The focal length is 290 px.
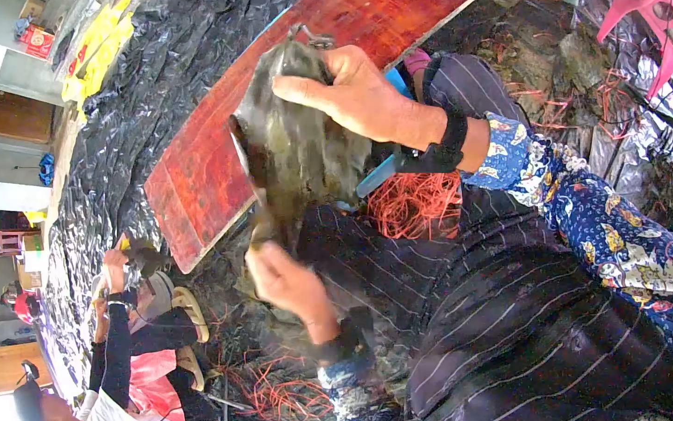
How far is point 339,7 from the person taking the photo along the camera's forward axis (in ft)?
1.354

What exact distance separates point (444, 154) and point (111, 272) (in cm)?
90.8

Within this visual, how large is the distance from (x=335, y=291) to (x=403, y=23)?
1.456 ft

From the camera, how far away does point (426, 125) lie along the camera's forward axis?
0.741ft

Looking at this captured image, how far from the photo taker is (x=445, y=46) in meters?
0.753

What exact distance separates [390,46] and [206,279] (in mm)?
1050

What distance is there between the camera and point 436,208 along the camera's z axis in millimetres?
781

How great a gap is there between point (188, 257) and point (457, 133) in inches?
20.59

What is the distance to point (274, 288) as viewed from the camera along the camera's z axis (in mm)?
336

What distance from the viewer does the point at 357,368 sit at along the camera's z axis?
1.172 ft

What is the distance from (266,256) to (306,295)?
7.1 centimetres

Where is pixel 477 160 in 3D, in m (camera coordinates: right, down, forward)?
(0.137, -0.047, 0.249)

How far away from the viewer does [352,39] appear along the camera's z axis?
40.4 centimetres

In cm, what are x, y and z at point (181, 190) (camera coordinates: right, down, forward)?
(-31.5, -3.6, 51.9)

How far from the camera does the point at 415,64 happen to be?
2.453ft

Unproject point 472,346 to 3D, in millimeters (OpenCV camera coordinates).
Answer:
(117, 120, 207)

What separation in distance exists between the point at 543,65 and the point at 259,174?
0.956 meters

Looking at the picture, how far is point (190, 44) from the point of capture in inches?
44.03
